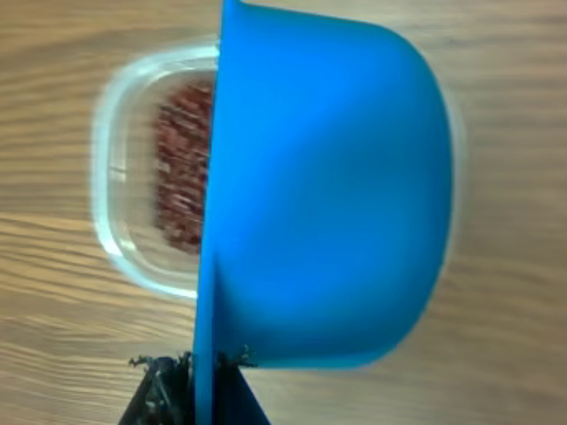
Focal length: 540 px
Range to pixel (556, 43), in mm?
276 mm
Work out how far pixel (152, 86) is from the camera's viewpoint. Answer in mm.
246 mm
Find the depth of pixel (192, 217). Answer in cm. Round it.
28 cm
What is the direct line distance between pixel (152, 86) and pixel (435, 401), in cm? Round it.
22 cm
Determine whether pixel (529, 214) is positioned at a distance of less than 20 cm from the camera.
no
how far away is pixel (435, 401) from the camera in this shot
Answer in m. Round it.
0.31 m
